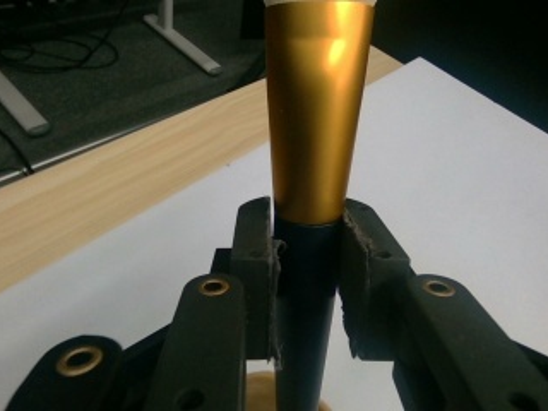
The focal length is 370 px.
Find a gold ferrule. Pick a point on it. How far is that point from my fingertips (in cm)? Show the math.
Where the fingertips would meet: pixel (302, 230), depth ≈ 11.4 cm
Gold ferrule: pixel (317, 29), depth ≈ 7.2 cm
Ahead = object depth - fingertip depth = 7.2 - 11.4 = -4.2 cm
Right of the fingertips ≈ -0.1 cm
Down from the fingertips ≈ -4.1 cm
Distance = sqrt(ahead^2 + right^2 + down^2) = sqrt((-4.2)^2 + (-0.1)^2 + (-4.1)^2) = 5.9 cm
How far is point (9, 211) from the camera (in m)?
0.278
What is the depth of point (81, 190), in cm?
30.3
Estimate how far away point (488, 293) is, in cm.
30.4
